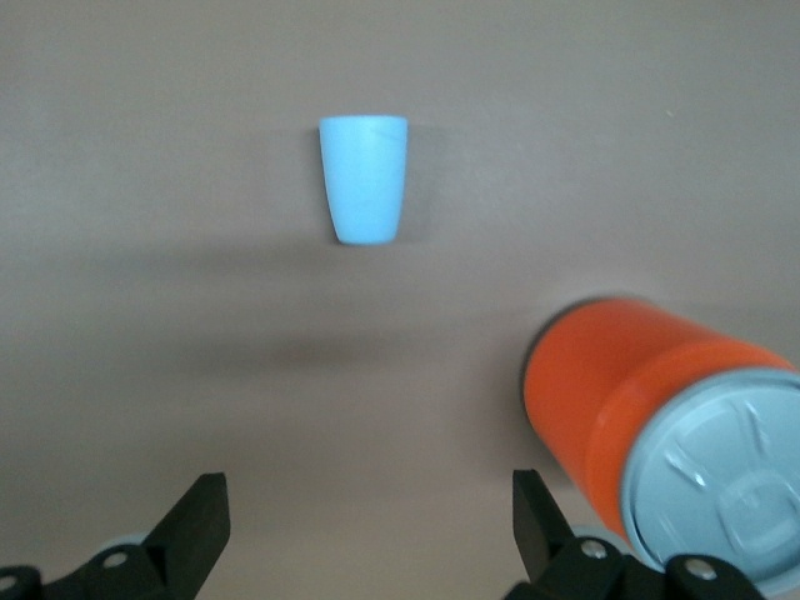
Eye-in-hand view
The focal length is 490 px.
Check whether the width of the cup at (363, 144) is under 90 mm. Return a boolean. True
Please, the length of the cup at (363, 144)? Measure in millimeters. Approximately 107 mm.
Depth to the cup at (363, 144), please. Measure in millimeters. I'd estimate 392 mm.
